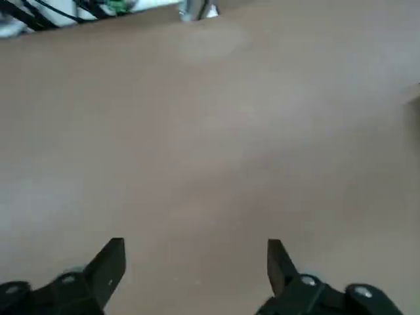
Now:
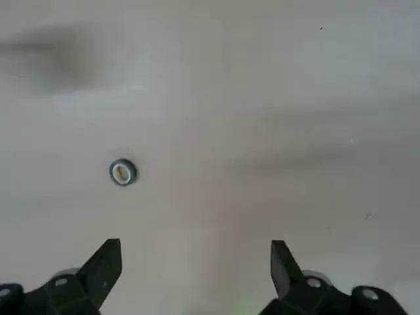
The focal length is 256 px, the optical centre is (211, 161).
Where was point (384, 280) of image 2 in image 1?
out of view
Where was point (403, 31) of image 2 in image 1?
[211, 171]
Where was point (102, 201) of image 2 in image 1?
out of view
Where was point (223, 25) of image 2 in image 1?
[23, 212]
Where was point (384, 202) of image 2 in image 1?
out of view
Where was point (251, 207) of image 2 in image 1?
out of view
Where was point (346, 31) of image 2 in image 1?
[159, 184]
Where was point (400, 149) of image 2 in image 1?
[253, 272]
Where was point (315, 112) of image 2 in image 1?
[155, 267]
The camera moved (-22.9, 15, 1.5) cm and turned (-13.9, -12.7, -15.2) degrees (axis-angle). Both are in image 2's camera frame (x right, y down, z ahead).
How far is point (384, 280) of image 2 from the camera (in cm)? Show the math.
In image 1: out of view, so can't triangulate
Depth by eye ≈ 58.3 cm
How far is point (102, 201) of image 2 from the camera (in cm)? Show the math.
In image 1: out of view, so can't triangulate
Depth by eye ≈ 54.0 cm
